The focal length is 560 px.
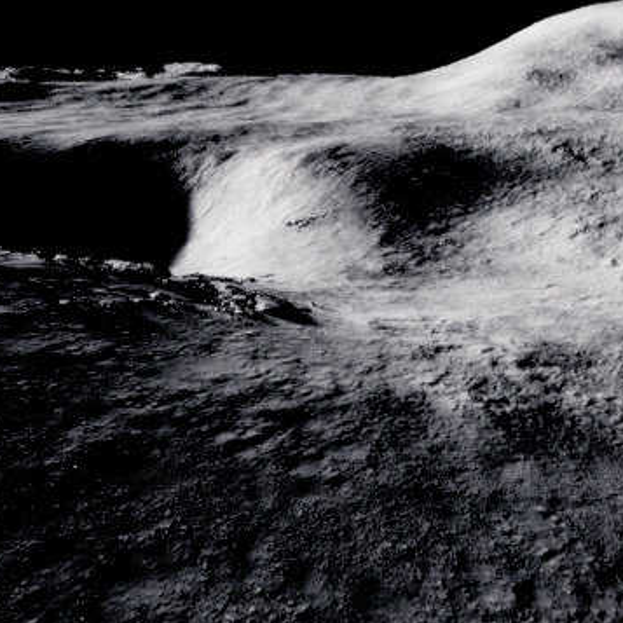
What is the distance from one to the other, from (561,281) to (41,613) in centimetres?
4725

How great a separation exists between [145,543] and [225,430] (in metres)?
3.91

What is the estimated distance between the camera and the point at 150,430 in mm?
12939

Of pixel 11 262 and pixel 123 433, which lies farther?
pixel 11 262

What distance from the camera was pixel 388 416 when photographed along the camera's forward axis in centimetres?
1624

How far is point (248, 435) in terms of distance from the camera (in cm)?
1372

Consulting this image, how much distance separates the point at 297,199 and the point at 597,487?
201 ft

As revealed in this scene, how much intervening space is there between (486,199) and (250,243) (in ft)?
96.4

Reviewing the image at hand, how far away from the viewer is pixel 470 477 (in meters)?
14.2

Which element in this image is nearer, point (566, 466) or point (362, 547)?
point (362, 547)

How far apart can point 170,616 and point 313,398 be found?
784cm

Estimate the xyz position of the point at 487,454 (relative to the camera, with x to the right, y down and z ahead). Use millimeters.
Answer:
(4350, 3477, 15326)

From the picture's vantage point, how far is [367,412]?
16155mm

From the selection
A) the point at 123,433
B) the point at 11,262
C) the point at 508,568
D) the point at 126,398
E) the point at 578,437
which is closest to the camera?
the point at 508,568

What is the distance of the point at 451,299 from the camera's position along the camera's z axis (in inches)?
1643

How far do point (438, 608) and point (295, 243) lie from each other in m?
53.3

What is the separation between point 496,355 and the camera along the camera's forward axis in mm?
23240

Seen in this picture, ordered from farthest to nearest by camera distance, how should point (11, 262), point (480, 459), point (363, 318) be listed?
point (363, 318) → point (11, 262) → point (480, 459)

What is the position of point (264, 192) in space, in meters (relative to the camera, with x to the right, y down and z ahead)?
(-6.88, -17.11, 77.80)

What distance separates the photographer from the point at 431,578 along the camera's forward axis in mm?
11034

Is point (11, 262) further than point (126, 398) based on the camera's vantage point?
Yes

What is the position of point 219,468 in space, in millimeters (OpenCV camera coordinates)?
(-2019, 3245, 12277)

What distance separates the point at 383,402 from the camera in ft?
55.7
